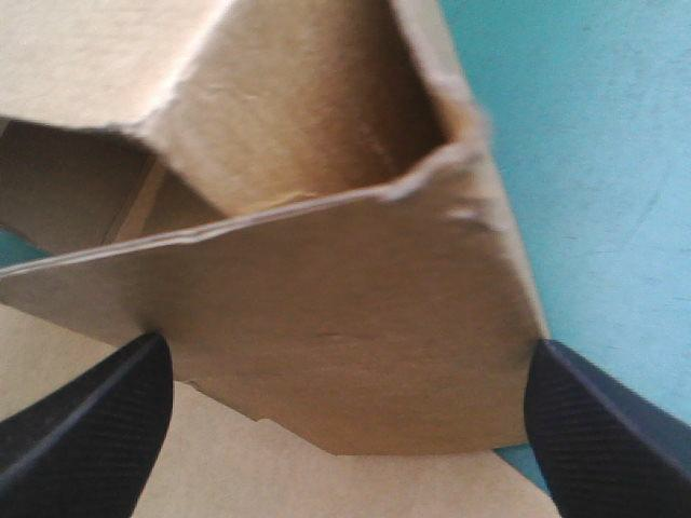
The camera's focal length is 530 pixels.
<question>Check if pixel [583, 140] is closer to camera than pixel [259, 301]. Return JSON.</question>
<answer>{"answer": false}</answer>
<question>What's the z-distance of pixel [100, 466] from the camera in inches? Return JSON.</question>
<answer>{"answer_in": 3.6}</answer>
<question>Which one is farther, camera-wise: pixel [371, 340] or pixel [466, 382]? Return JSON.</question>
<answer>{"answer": "pixel [466, 382]"}</answer>
